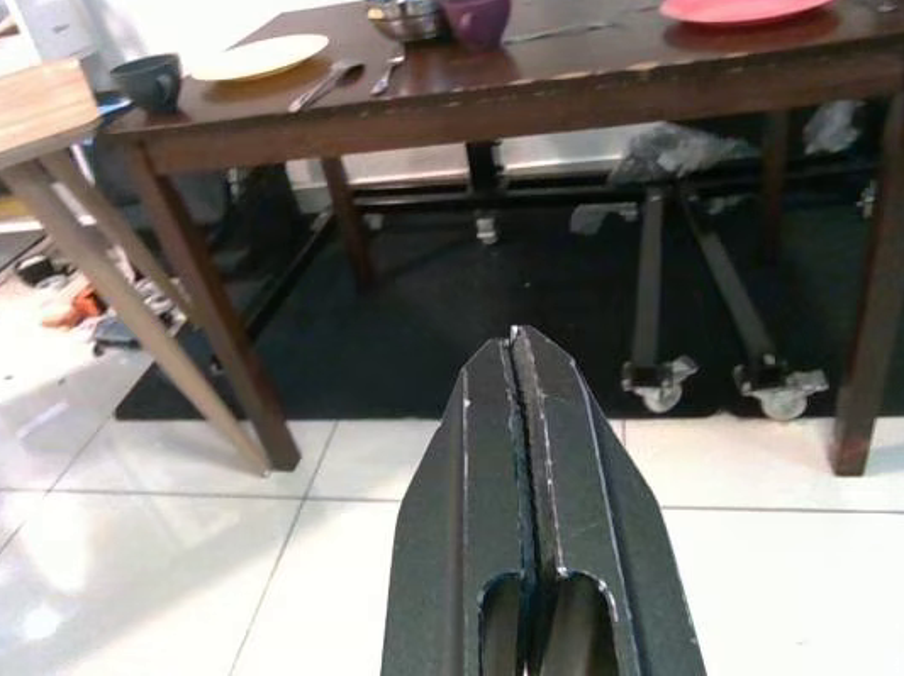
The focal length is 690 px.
Pick the nearer of the yellow plate and the dark cup at (150, 82). The dark cup.
To pick up the dark cup at (150, 82), how wide is it across? Use cm. Approx. 7.9 cm.
Give the depth of the metal bowl at (402, 11) relative to the camera. Use cm. Approx. 92.6 cm.
I'm wondering how far the yellow plate at (258, 58) is from the metal bowl at (402, 11). Use cm. Approx. 23.2 cm.
